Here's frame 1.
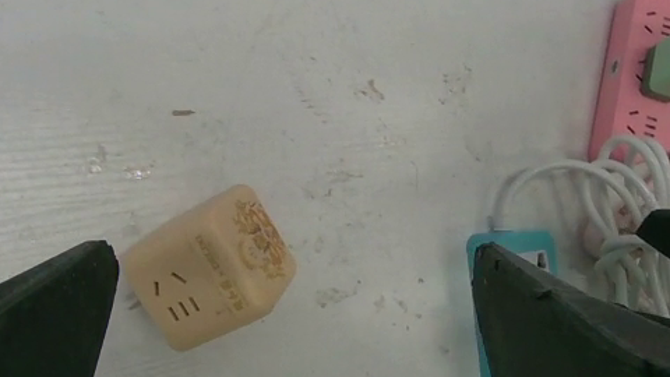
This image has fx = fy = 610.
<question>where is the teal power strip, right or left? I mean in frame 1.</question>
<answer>right</answer>
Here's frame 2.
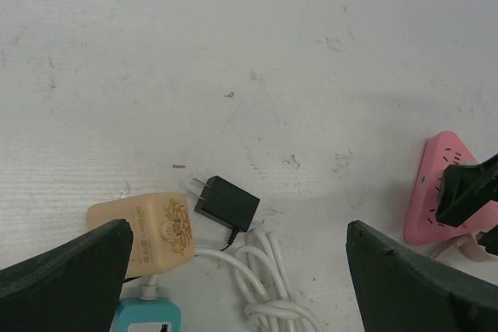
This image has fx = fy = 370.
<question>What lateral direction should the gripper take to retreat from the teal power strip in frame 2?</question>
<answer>right</answer>
